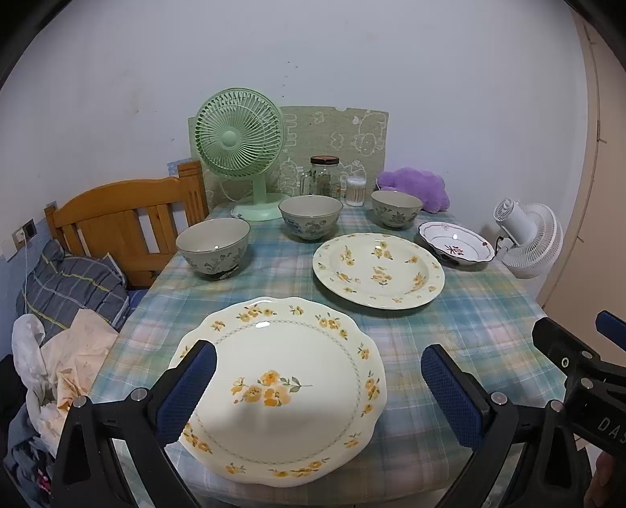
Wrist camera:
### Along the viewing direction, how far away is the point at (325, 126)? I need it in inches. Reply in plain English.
That's 25.0in.

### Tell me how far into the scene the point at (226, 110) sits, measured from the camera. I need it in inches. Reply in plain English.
Estimated at 16.5in.

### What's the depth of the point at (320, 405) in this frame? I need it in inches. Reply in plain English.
7.8in, roughly.

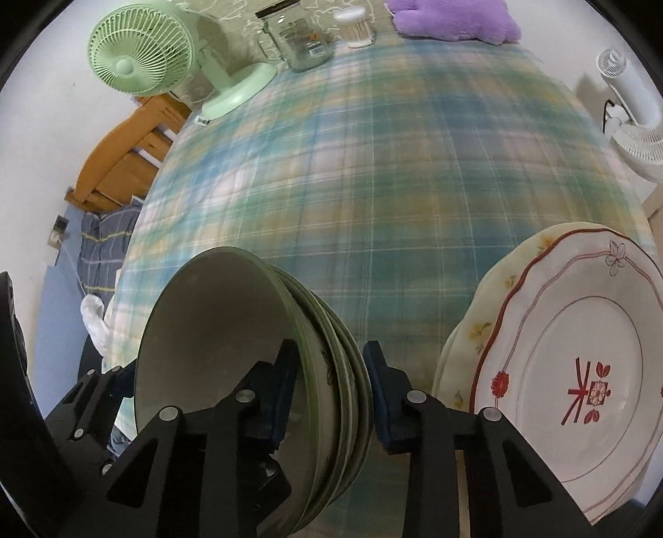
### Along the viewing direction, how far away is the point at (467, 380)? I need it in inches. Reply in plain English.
That's 3.9in.

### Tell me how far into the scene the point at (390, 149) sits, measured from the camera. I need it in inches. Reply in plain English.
Estimated at 7.9in.

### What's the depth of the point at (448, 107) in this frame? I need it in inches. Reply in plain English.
7.6in, roughly.

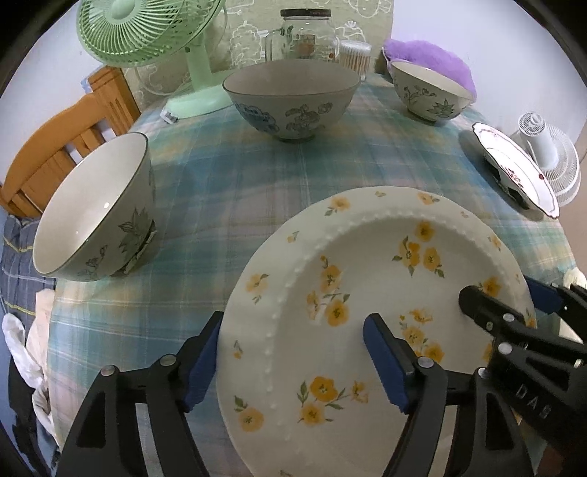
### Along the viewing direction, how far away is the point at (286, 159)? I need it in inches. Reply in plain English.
That's 7.6in.

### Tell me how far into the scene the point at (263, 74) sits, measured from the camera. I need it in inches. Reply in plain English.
Estimated at 7.1in.

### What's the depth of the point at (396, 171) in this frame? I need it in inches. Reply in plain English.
7.3in, roughly.

